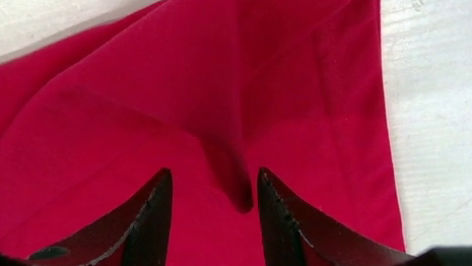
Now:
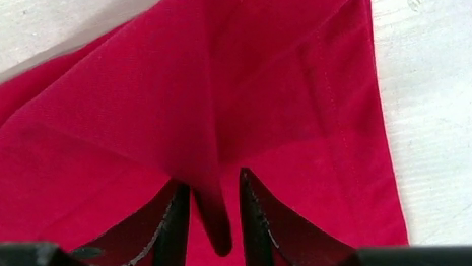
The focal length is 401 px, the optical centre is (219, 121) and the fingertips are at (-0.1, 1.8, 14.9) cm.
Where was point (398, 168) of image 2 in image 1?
[396, 160]
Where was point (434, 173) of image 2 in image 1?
[430, 168]
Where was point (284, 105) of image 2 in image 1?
[295, 89]
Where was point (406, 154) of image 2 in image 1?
[404, 148]
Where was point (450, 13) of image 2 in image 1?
[449, 16]
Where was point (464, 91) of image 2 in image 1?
[460, 91]
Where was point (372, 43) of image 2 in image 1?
[378, 36]
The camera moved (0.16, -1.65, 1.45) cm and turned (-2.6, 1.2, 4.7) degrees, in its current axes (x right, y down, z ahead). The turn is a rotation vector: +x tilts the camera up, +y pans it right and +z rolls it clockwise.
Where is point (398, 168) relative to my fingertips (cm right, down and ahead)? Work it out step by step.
Match in image 1: (396, 160)
Lens distortion: small
Without the rotation = (396, 160) rotated by (2.6, -1.2, -4.7) degrees = (387, 127)
Shift in y = 127 - 168 = -41 px
Pixels from centre = 127 - 121 = 6 px
Depth = (focal length * move down - pixels from centre * move ahead) / shift = (401 * (-1.65) - 6 * 1.45) / (-41) = (-661.65 - 8.7) / (-41) = -670.35 / (-41) = 16.4 cm
Right of the camera = (x - centre x) * depth / focal length = (398 - 219) * 16.4 / 401 = 7.3 cm
Down from the camera = (y - centre y) * depth / focal length = (168 - 121) * 16.4 / 401 = 1.9 cm
From the fingertips = (right, down, depth) - fingertips = (7.3, 1.9, 16.4) - (-0.1, 1.8, 14.9) = (7.4, 0.1, 1.5) cm
Would closing now pinch that exact spot? no
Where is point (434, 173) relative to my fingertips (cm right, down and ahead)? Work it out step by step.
Match in image 1: (430, 168)
Lens distortion: small
Without the rotation = (430, 168) rotated by (2.6, -1.2, -4.7) degrees = (421, 132)
Shift in y = 132 - 173 = -41 px
Pixels from centre = 132 - 121 = 11 px
Depth = (focal length * move down - pixels from centre * move ahead) / shift = (401 * (-1.65) - 11 * 1.45) / (-41) = (-661.65 - 15.95) / (-41) = -677.6 / (-41) = 16.5 cm
Right of the camera: about 9.0 cm
Down from the camera: about 2.2 cm
From the fingertips = (right, down, depth) - fingertips = (9.0, 2.2, 16.5) - (-0.1, 1.8, 14.9) = (9.1, 0.4, 1.6) cm
Would closing now pinch that exact spot? no
